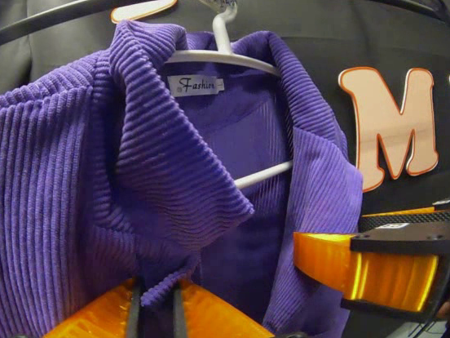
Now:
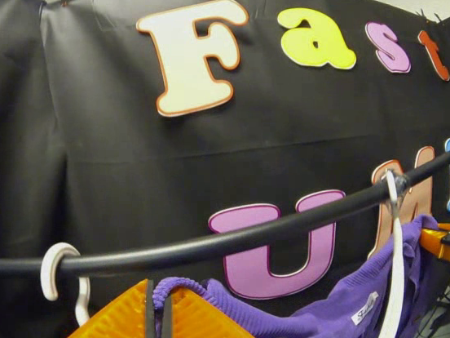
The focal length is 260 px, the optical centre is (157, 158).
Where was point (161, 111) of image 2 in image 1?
[114, 20]
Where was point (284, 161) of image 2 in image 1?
hidden
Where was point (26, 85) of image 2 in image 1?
[6, 15]
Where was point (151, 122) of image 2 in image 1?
[107, 29]
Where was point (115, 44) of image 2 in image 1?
out of view
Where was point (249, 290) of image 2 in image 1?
hidden
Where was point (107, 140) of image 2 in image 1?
[67, 49]
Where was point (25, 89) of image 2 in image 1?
[5, 17]
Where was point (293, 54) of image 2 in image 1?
out of view
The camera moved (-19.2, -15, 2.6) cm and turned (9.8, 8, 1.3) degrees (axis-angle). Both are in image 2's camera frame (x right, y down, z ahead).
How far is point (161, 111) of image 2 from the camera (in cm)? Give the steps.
In image 1: (114, 20)
Lens distortion: too large to triangulate
Depth: about 51.9 cm
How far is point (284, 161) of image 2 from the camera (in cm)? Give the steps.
In image 1: hidden, so can't triangulate
Depth: about 47.9 cm
